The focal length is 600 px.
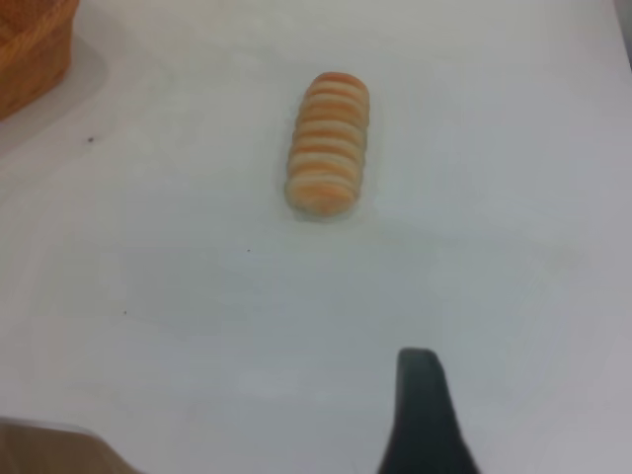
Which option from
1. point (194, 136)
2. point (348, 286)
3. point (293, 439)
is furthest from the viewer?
point (194, 136)

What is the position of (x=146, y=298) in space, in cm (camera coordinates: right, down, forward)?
(-12.5, 4.3, 46.0)

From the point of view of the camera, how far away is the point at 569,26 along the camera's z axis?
656mm

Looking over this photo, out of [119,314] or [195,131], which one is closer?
[119,314]

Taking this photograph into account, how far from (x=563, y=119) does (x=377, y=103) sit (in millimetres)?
179

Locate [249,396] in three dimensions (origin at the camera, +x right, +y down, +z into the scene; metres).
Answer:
(-0.043, 0.109, 0.426)

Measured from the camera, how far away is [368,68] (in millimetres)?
604

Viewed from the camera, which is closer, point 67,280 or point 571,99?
point 67,280

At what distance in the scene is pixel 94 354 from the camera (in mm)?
435

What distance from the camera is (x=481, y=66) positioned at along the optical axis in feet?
2.02

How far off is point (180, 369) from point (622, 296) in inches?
13.82

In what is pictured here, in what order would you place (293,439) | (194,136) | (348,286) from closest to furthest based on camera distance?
(293,439), (348,286), (194,136)

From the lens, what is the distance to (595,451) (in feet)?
1.38

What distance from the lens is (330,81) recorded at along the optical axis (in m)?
0.53

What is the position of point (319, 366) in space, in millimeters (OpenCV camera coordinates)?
(6, 92, 440)

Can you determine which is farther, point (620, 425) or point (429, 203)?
point (429, 203)

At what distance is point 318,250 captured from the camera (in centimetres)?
49.1

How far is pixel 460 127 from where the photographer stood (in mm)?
570

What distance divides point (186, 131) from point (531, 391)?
0.36 meters

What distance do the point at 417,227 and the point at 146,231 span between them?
224mm

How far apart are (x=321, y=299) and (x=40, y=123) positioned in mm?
300

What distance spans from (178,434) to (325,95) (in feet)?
0.98

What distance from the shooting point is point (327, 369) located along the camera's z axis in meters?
0.44
